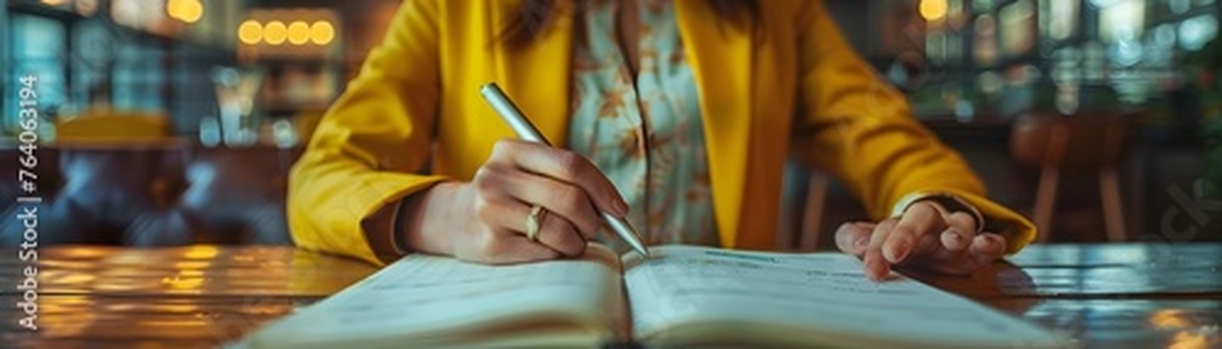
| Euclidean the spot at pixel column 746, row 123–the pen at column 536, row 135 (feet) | 1 |
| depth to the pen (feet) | 3 |
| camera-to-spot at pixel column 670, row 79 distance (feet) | 5 |
